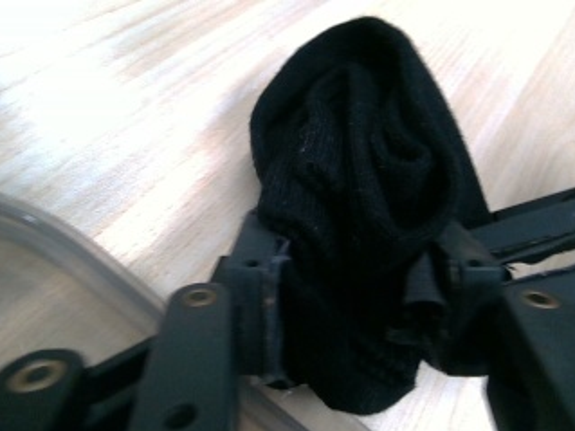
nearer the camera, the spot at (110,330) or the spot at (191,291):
the spot at (191,291)
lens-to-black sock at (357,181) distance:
7.3 cm
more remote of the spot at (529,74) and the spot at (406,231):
the spot at (529,74)
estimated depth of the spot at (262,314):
6.9 cm
